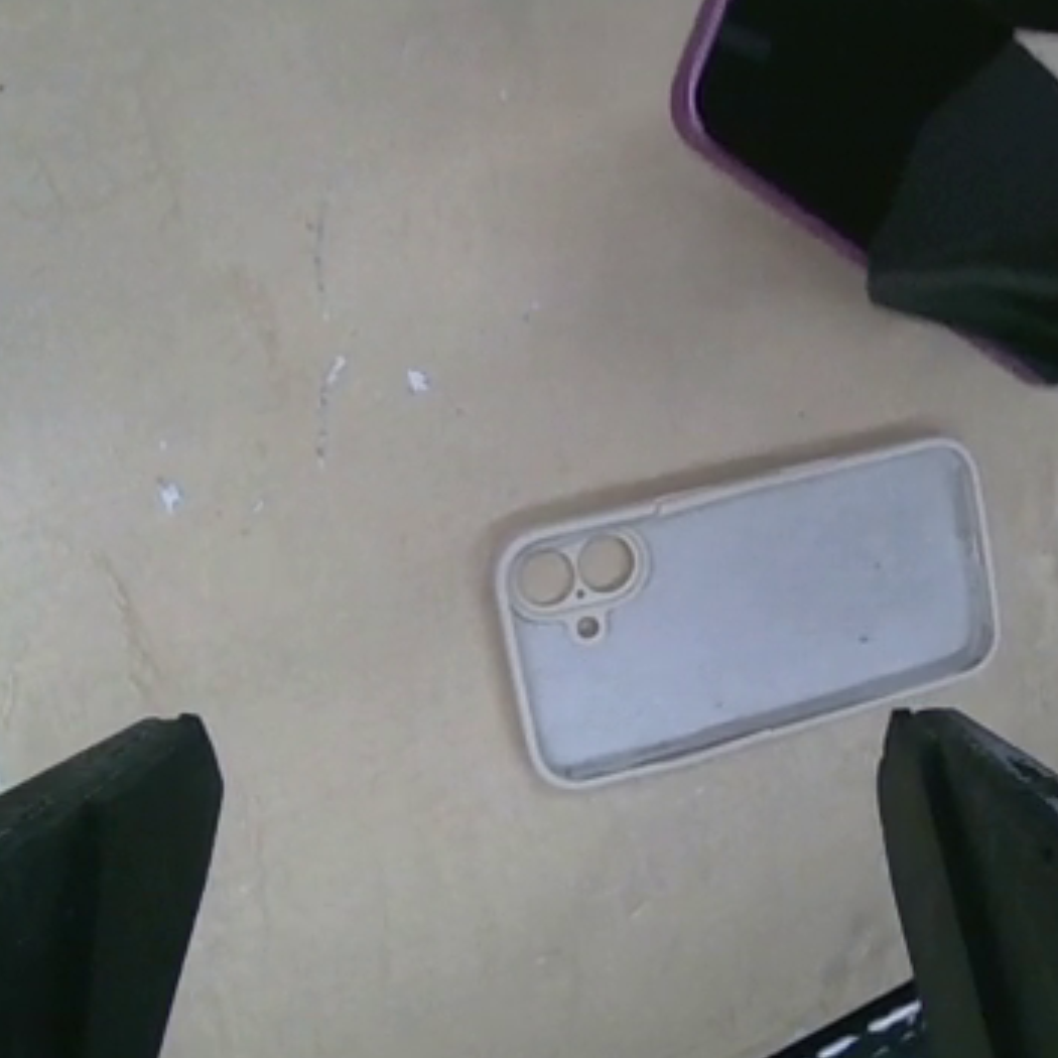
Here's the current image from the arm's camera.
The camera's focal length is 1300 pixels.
(1) Hey, how wide's the phone case at (748, 609)? (in cm)
Solution: 7.6
